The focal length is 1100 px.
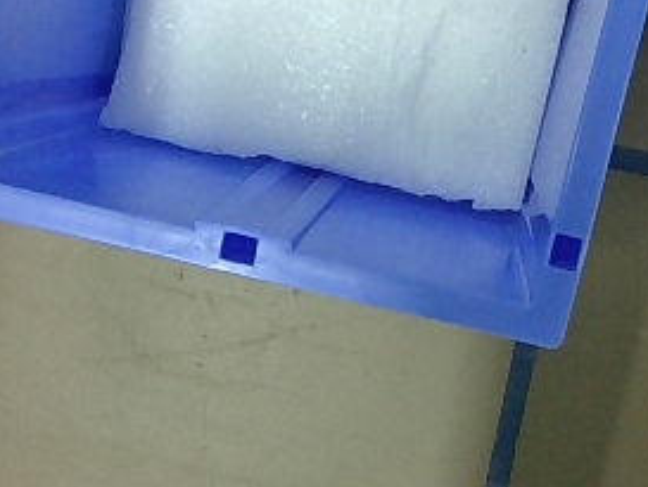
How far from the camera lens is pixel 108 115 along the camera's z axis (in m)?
0.435

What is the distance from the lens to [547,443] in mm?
475

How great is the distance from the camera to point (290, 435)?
489mm

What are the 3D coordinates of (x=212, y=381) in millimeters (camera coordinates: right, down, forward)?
(-48, 59, 489)

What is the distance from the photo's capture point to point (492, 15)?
1.341 feet

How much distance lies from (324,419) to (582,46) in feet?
0.687

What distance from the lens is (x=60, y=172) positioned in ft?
1.209

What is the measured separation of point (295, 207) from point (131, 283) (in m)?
0.126

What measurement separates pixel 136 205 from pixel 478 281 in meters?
0.108

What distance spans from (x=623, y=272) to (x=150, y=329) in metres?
0.204

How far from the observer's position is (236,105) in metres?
0.428

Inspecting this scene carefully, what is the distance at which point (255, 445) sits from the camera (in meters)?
0.493

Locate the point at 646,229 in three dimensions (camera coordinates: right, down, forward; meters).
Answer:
(0.135, -0.006, 0.451)

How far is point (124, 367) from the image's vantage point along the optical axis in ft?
1.617

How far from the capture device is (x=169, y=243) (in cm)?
33.4

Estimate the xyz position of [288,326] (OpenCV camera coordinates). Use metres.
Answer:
(-0.015, 0.036, 0.479)
